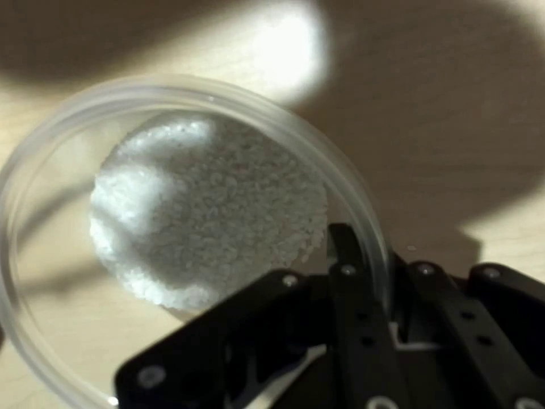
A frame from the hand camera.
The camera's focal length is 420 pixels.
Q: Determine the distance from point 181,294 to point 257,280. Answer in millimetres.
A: 94 mm
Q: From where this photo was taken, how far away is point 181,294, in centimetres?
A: 20.6 cm
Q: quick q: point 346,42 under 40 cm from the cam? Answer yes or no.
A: yes
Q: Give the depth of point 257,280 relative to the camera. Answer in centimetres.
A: 12.4 cm
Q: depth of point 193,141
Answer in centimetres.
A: 17.7 cm
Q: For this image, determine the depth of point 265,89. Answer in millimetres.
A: 228 mm
